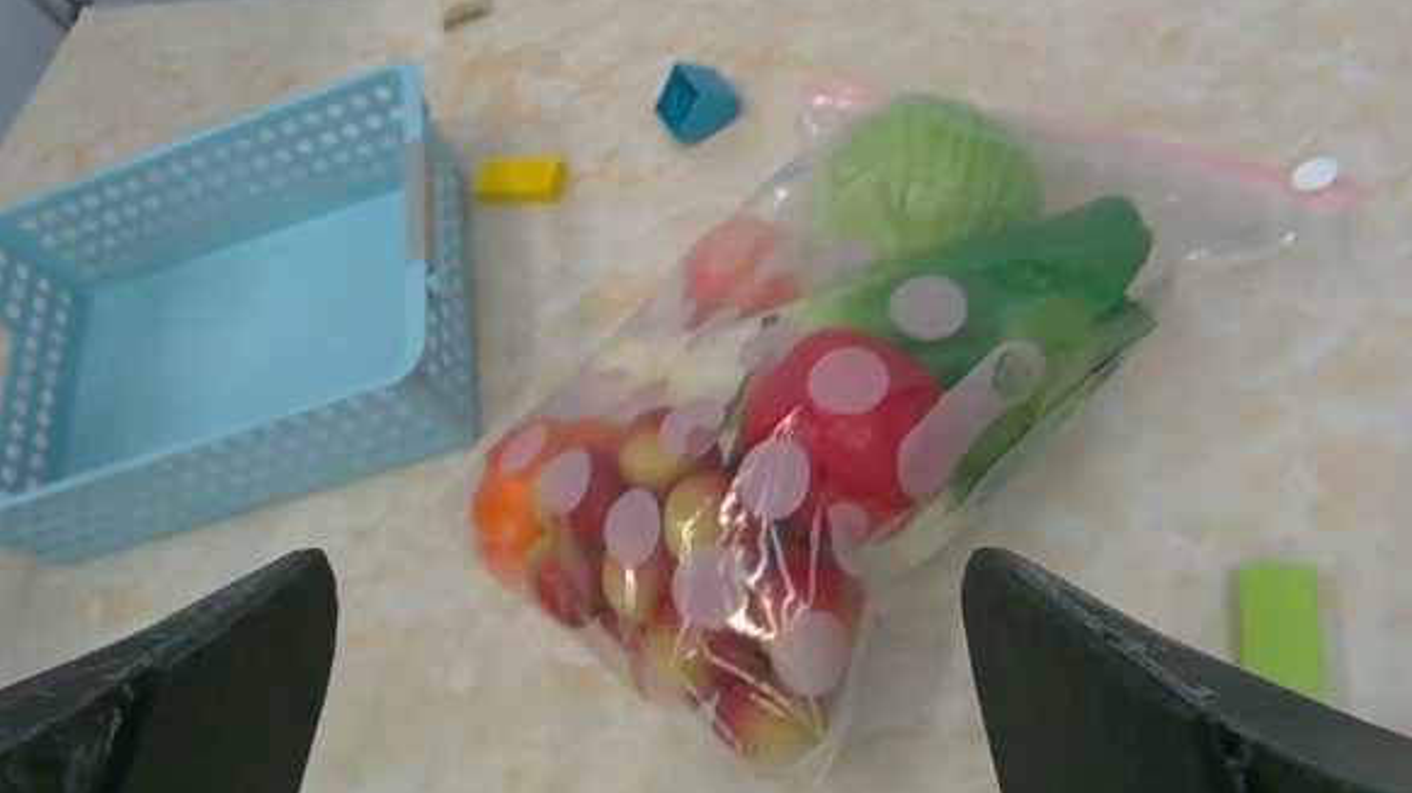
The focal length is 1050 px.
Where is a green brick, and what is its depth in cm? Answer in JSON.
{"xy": [1272, 585], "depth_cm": 38.5}
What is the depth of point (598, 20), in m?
0.661
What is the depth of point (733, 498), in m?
0.346
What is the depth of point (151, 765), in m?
0.094
